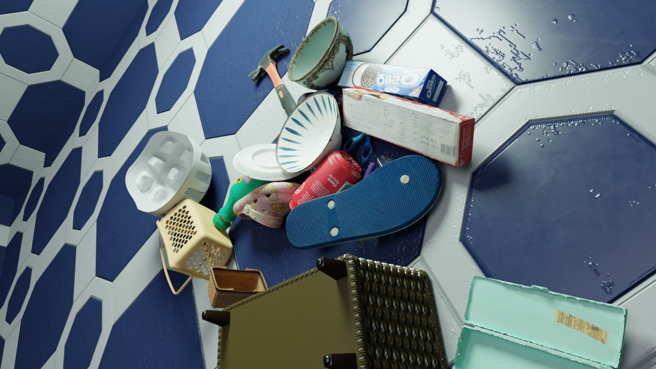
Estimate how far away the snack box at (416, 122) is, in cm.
79.5
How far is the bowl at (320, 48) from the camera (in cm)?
100.1
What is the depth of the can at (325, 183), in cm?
88.7
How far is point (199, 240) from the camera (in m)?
1.048
